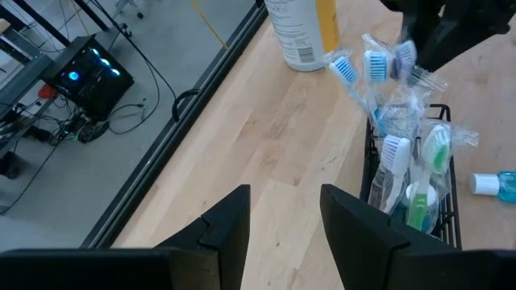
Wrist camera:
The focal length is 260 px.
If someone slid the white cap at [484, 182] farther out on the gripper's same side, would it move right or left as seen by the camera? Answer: Right.
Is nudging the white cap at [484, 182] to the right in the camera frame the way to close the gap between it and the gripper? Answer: No.
